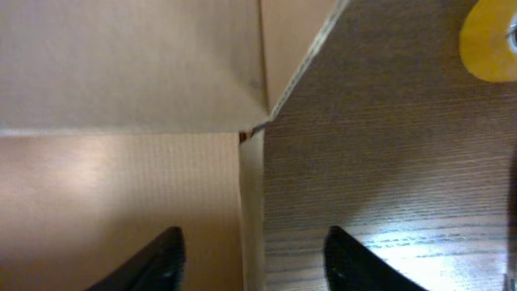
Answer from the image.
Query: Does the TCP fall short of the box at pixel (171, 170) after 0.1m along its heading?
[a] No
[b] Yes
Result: a
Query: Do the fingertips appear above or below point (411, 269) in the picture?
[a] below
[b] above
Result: b
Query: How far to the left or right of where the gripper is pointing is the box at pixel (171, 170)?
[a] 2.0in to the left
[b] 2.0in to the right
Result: a
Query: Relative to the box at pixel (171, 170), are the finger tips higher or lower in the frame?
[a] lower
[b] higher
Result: a
